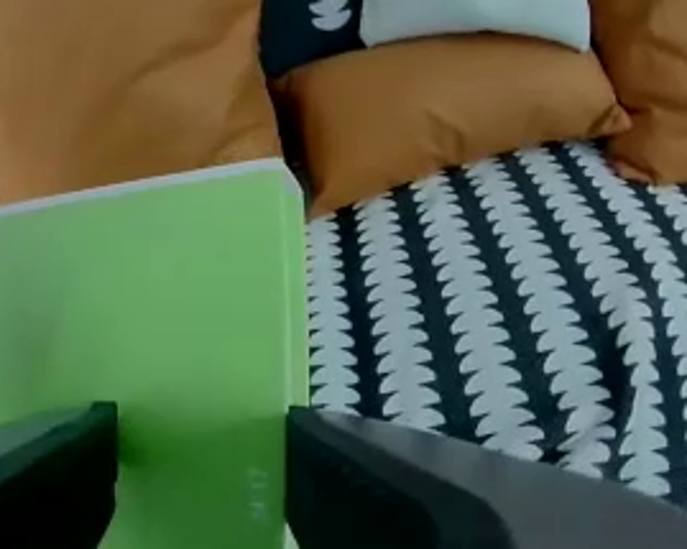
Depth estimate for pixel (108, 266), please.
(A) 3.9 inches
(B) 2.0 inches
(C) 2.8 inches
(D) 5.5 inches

A

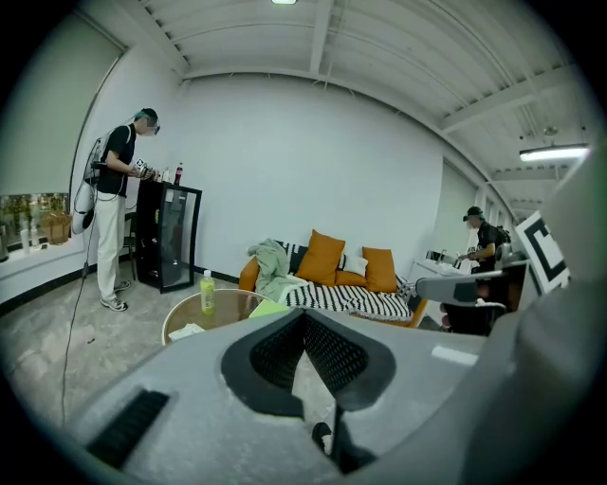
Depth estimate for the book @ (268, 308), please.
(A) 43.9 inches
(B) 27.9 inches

B

